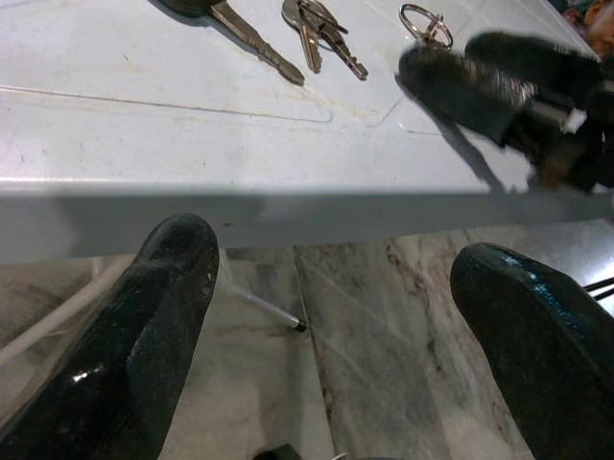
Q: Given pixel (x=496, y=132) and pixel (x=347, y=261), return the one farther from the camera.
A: pixel (x=347, y=261)
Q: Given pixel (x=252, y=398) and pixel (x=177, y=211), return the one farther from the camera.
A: pixel (x=252, y=398)
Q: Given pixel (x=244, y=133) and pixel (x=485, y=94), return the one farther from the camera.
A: pixel (x=485, y=94)
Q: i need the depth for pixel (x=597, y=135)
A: 17.7 centimetres
